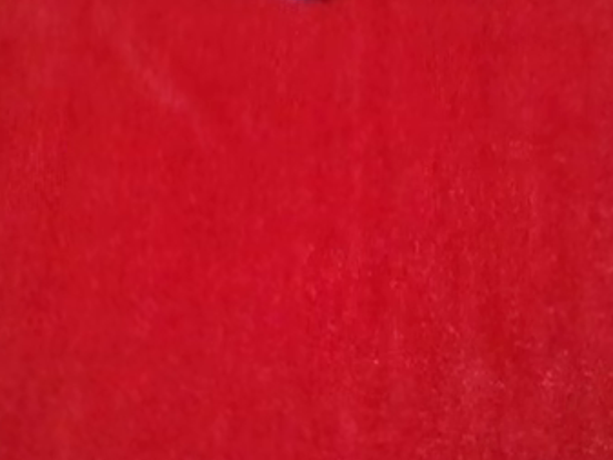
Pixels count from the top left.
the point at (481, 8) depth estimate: 43 centimetres
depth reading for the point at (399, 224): 39 centimetres
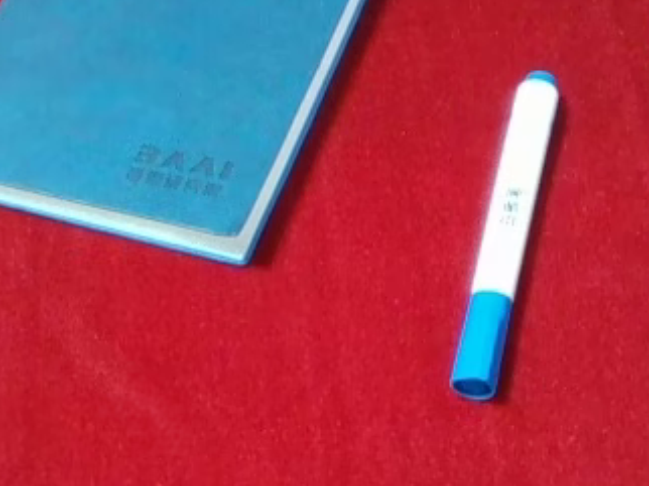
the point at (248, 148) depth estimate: 50 centimetres
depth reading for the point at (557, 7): 56 centimetres
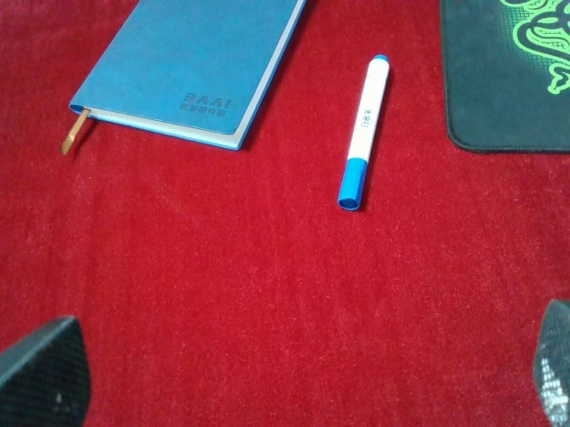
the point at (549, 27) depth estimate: 48 centimetres
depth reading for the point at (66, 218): 44 centimetres
